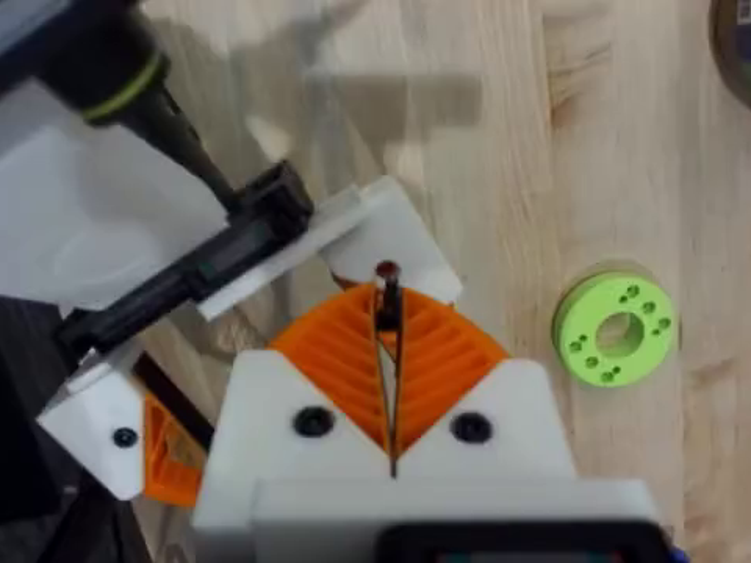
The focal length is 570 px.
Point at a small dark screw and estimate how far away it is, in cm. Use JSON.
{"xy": [470, 424], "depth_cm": 13.9}
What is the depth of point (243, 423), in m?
0.136
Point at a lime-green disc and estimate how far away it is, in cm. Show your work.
Pixel: (615, 315)
Edges: (570, 371), (656, 285)
Span in pixels = sqrt((656 - 570)**2 + (371 - 285)**2) = 122 px
Actual span ~ 8.8 cm
Distance from the camera = focal length * actual span / span in pixels = 570 * 8.8 / 122 = 41.1 cm
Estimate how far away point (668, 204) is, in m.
0.418
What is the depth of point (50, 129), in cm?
11.9
